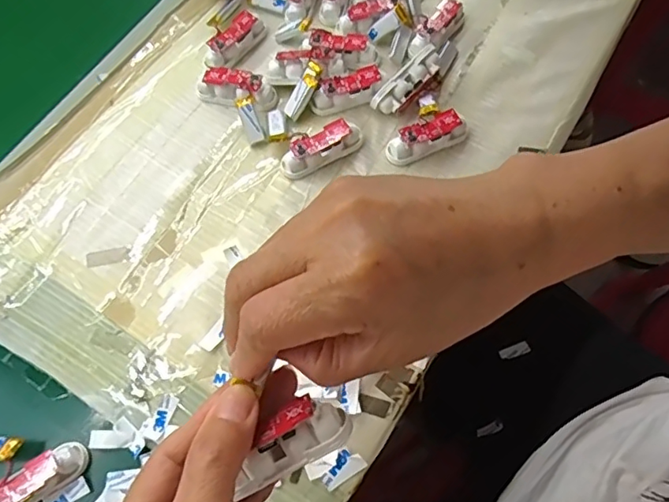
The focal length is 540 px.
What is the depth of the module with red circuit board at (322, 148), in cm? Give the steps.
Opposite edges: (280, 165), (359, 128)
Physical span ≈ 6.2 cm
Span in the image = √((359 − 280)² + (165 − 128)²) = 87 px
Depth = focal length × physical span ÷ span in the image = 540 × 6.2 ÷ 87 = 38.5 cm
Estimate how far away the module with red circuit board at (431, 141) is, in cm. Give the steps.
Opposite edges: (385, 155), (465, 121)
Physical span ≈ 6.2 cm
Span in the image = √((465 − 385)² + (155 − 121)²) = 87 px
Depth = focal length × physical span ÷ span in the image = 540 × 6.2 ÷ 87 = 38.5 cm
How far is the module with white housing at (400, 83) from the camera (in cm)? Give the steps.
Opposite edges: (372, 108), (435, 47)
Physical span ≈ 6.5 cm
Span in the image = √((435 − 372)² + (108 − 47)²) = 88 px
Depth = focal length × physical span ÷ span in the image = 540 × 6.5 ÷ 88 = 39.9 cm
